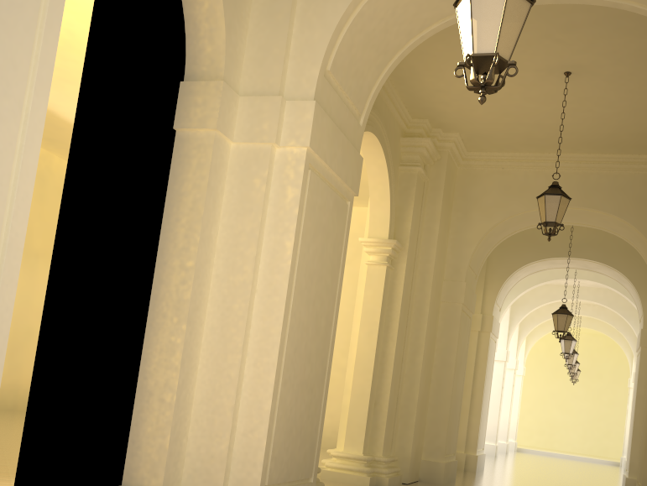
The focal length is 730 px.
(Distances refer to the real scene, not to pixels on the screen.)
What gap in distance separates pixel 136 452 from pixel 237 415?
2.95 ft

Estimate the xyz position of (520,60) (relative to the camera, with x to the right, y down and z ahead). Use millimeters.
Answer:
(2867, -2628, 11013)

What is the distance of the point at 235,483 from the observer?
6185 mm

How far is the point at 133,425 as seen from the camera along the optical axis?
20.3 ft

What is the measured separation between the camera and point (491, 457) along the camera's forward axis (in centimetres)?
2511

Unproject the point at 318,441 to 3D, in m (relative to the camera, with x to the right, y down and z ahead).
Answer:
(-0.05, 2.03, 7.37)

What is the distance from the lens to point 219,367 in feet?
21.0

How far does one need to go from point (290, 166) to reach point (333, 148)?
0.68m

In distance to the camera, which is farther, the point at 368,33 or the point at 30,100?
the point at 368,33

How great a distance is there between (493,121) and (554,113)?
1.10 meters

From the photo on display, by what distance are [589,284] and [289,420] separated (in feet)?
72.0

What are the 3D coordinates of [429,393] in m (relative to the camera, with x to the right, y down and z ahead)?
(2.08, 2.95, 14.17)

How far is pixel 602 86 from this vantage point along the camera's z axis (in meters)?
11.4

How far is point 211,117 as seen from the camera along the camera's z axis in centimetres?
659

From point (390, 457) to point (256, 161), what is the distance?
772cm

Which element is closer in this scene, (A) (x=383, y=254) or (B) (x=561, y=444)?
(A) (x=383, y=254)

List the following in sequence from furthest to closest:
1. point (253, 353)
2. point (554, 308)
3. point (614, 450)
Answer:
point (614, 450) → point (554, 308) → point (253, 353)

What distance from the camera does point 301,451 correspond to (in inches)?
274

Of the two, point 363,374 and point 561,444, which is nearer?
point 363,374

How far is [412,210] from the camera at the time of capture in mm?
13392

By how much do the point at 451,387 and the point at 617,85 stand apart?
6184mm

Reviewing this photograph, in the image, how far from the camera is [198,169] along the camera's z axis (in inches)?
259

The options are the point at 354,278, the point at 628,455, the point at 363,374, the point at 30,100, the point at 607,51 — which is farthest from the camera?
the point at 354,278
